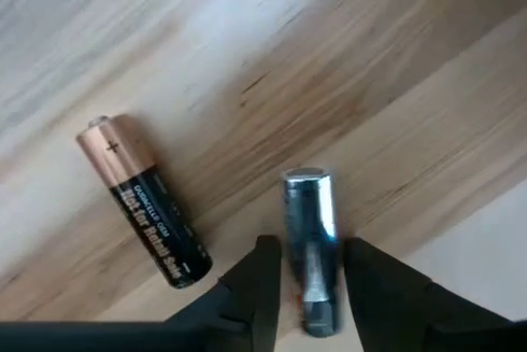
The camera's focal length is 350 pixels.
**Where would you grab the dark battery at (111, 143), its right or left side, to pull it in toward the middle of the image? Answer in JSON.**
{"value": "right"}

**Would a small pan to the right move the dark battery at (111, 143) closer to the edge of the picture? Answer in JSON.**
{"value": "yes"}

